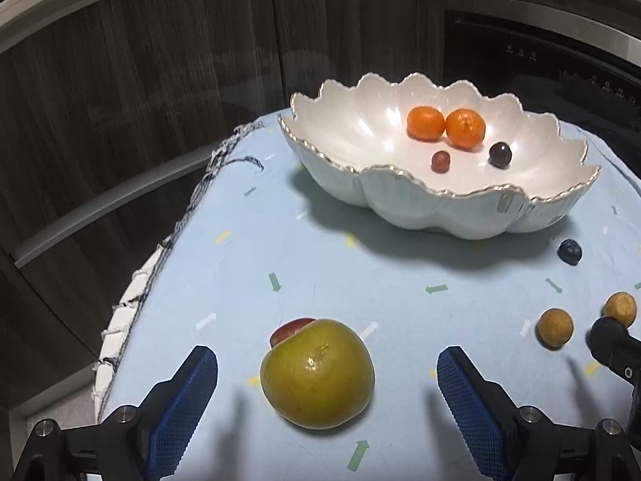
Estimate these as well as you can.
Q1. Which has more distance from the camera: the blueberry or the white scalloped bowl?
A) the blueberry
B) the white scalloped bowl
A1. A

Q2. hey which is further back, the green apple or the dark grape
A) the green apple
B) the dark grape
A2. B

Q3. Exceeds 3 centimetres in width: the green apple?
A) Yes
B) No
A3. A

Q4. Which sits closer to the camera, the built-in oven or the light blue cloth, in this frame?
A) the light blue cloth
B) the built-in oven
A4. A

